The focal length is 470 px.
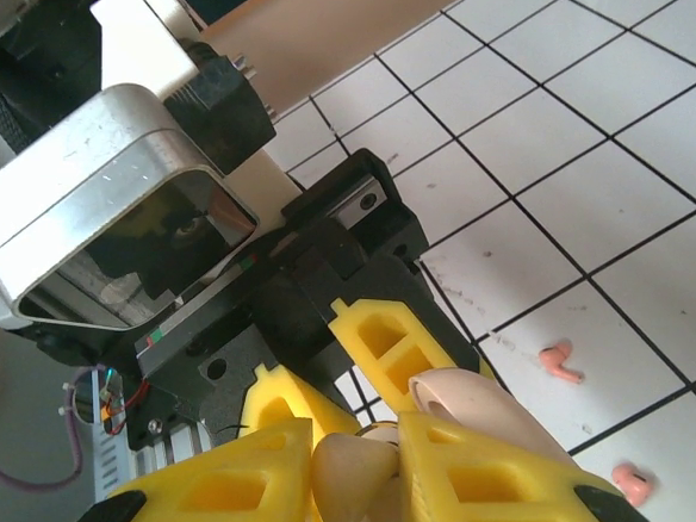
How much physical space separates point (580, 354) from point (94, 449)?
0.453 meters

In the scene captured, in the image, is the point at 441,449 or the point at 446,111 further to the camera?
the point at 446,111

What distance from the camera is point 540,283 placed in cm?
37.5

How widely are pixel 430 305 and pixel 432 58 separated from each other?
1.707 feet

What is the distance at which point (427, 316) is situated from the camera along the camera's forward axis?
0.118 m

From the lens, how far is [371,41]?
636mm

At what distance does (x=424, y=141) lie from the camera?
50.2 cm

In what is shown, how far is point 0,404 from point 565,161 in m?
0.663

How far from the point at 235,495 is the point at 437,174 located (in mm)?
433

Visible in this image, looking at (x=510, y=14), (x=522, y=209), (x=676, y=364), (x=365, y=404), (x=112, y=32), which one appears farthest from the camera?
(x=510, y=14)

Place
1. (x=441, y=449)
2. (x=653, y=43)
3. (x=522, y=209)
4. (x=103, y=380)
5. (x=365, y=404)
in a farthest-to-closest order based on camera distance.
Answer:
1. (x=103, y=380)
2. (x=653, y=43)
3. (x=522, y=209)
4. (x=365, y=404)
5. (x=441, y=449)

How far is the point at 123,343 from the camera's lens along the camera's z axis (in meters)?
0.433

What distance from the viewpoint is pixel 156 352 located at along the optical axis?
5.52 inches

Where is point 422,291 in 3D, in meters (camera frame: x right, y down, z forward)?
(0.019, 0.008, 0.121)

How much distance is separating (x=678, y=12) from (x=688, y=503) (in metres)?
0.443

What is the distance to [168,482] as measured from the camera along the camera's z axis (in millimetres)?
65

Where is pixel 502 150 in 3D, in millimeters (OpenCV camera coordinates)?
(149, -106, 456)

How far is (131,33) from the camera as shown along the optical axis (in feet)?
0.317

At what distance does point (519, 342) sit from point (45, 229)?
335mm

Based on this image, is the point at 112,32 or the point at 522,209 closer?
the point at 112,32

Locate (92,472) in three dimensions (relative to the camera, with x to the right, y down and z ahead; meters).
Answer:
(-0.249, 0.206, 0.451)

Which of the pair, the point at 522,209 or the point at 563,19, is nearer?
the point at 522,209

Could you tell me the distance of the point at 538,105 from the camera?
467 millimetres
